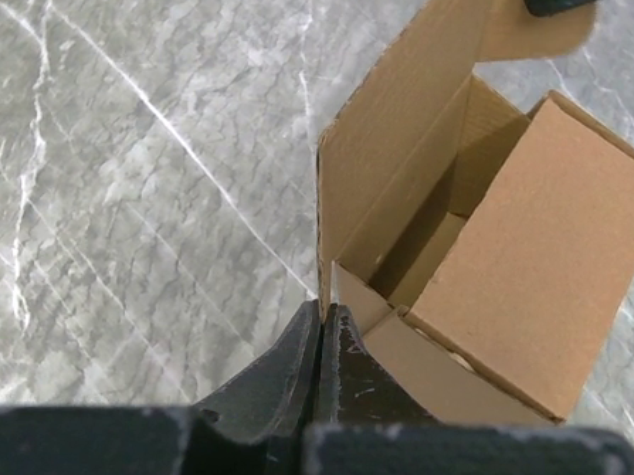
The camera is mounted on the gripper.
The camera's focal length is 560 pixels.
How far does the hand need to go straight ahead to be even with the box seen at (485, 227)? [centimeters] 4.5 centimeters forward.
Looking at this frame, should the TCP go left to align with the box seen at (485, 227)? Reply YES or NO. NO
